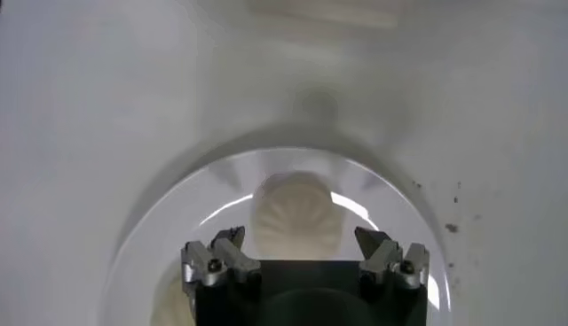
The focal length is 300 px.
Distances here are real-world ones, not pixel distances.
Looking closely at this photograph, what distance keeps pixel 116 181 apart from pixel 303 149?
0.566 ft

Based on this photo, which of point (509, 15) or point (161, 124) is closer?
point (161, 124)

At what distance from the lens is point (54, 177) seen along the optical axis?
0.26 metres

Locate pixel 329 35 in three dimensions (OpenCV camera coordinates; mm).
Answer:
(42, -129, 290)

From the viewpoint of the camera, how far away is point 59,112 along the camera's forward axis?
10.26 inches

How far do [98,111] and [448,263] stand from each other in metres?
0.37

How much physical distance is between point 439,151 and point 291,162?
0.515ft

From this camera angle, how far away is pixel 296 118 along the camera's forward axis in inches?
11.27

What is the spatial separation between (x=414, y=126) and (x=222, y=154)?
0.20m

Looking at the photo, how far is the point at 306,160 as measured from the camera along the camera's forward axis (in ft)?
0.91

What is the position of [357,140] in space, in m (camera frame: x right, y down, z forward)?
(0.070, -0.026, 0.293)

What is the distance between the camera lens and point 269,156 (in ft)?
0.89

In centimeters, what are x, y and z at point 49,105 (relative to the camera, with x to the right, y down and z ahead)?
(-21.2, -5.4, 26.0)

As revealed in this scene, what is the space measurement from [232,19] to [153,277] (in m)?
0.25

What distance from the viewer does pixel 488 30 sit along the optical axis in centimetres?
31.0

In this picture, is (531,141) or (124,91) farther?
(531,141)

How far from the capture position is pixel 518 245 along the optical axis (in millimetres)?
314

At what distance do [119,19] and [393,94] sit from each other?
27.0cm

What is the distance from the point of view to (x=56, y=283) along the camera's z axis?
0.26m

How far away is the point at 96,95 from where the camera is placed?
0.867ft

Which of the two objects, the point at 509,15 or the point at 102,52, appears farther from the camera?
the point at 509,15
